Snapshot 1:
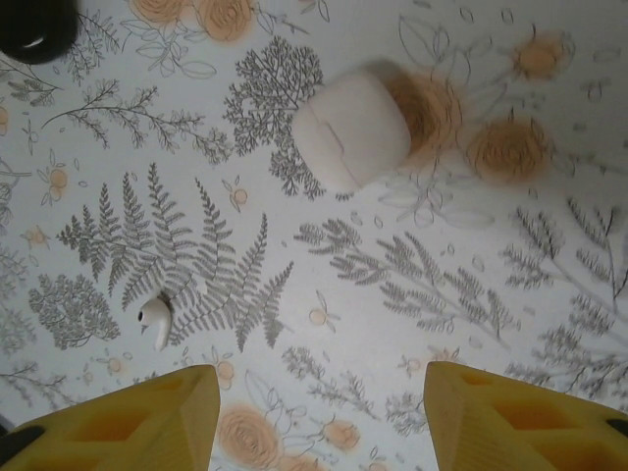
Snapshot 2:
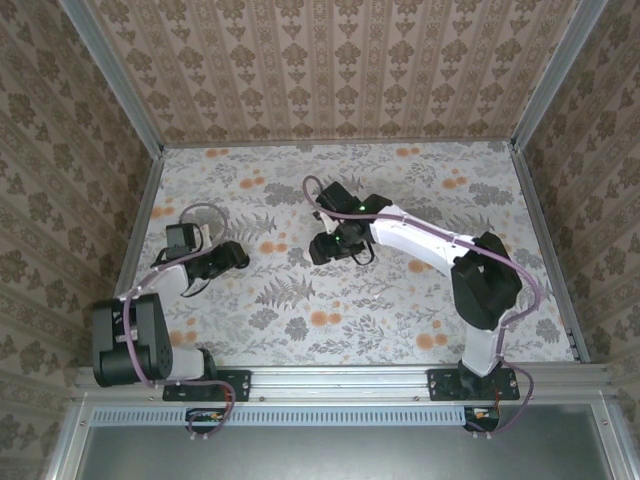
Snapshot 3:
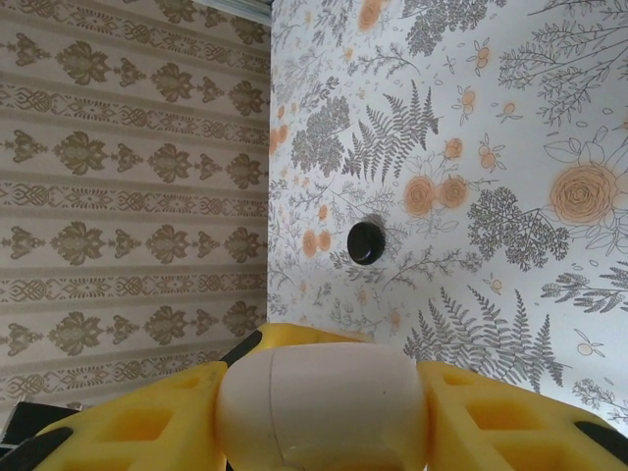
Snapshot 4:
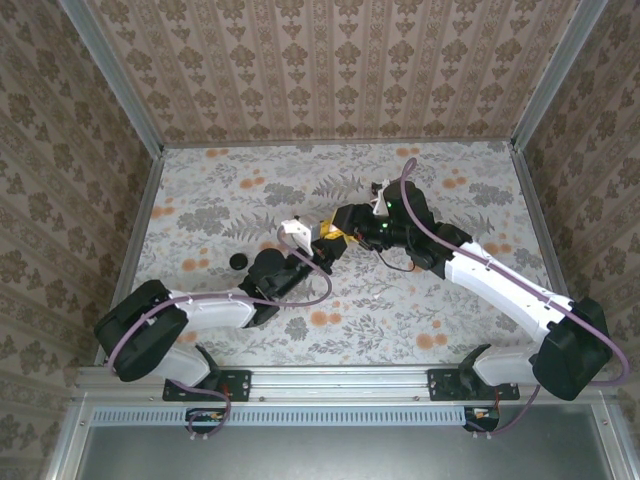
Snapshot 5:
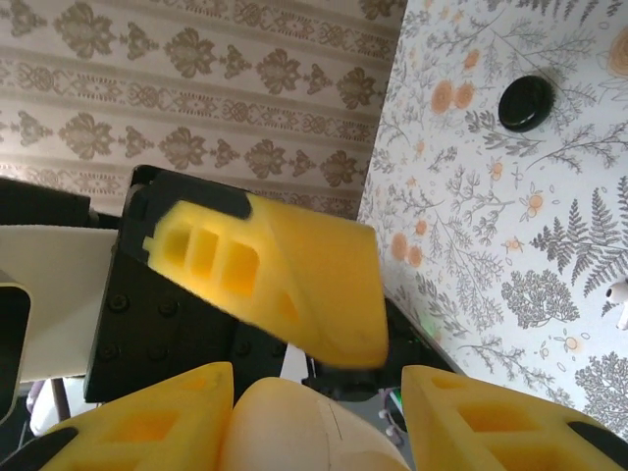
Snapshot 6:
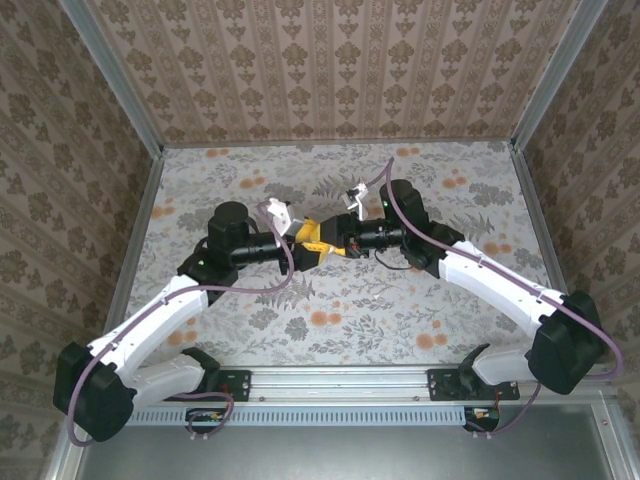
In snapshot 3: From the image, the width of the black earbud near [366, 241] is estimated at 44mm.
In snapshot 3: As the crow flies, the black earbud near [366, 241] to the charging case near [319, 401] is 353mm.
